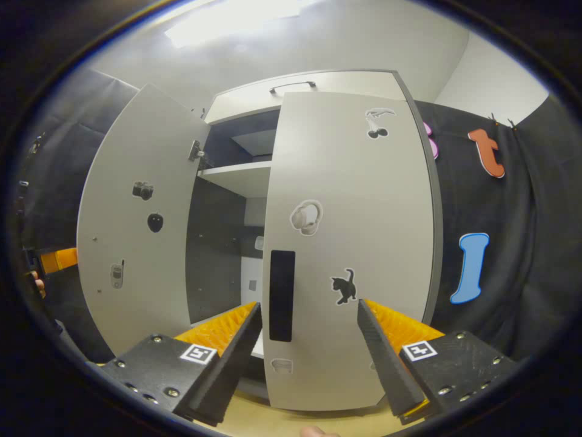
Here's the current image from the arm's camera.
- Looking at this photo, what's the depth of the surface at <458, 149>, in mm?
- I'd say 508 millimetres.
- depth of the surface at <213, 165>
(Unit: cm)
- The surface at <213, 165> sits about 50.2 centimetres away.
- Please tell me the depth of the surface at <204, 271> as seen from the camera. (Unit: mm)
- 491 millimetres.
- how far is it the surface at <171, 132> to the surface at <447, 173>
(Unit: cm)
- They're about 87.0 centimetres apart.
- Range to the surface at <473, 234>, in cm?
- The camera is 47.9 centimetres from the surface at <473, 234>.
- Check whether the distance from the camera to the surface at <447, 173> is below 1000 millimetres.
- yep
